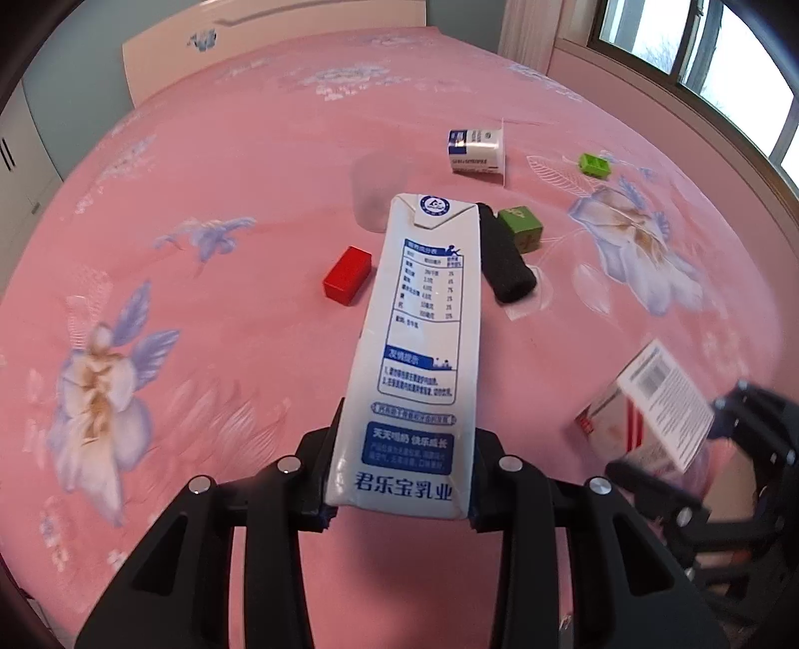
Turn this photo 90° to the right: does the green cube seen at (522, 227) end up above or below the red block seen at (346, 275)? below
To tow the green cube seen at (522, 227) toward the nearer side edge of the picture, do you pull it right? yes
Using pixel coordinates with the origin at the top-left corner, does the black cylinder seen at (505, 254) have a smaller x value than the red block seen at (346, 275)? no
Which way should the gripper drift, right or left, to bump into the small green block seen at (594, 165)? right
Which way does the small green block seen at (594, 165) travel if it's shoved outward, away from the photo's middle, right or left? right
